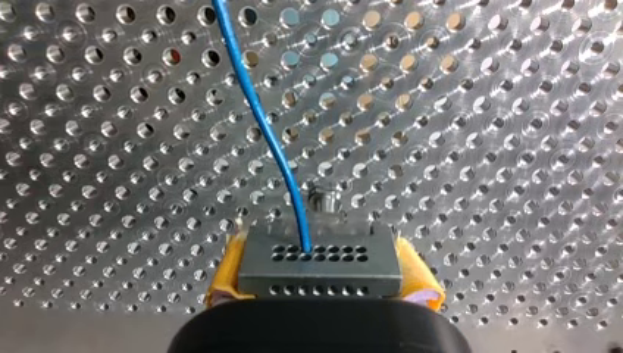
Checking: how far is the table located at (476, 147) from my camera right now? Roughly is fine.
0.24 metres

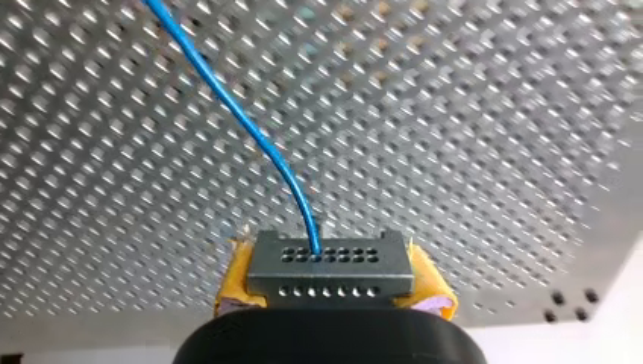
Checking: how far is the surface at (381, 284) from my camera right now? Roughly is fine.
0.11 metres

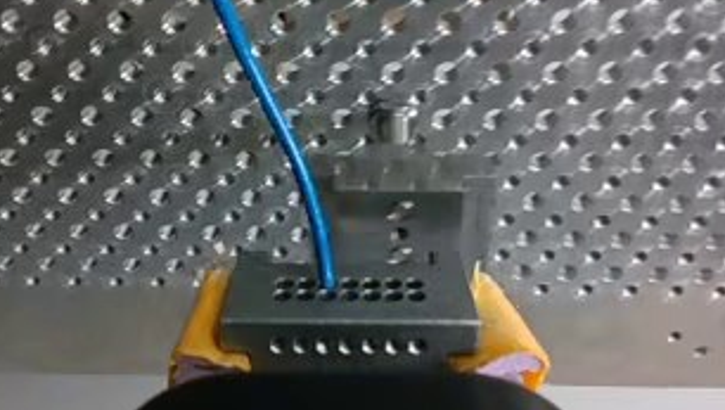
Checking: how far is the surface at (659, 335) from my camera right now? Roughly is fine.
0.35 metres

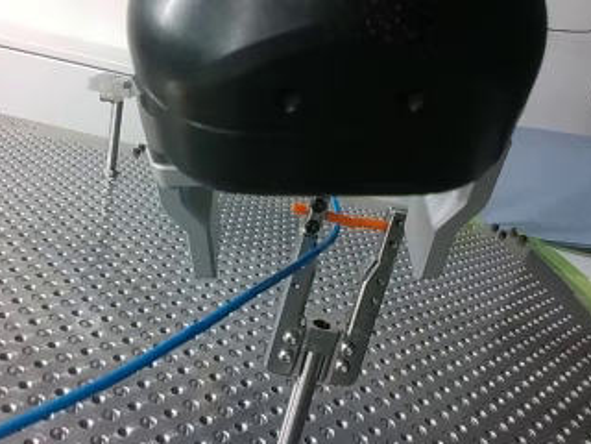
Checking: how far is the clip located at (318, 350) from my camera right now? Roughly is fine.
0.18 metres

